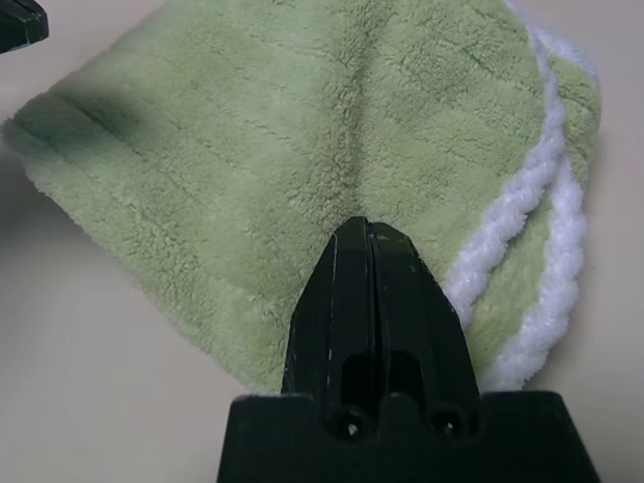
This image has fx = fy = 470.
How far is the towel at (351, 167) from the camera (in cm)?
13.7
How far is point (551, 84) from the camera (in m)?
0.137
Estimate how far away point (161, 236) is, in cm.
12.7
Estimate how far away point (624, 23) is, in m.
0.222
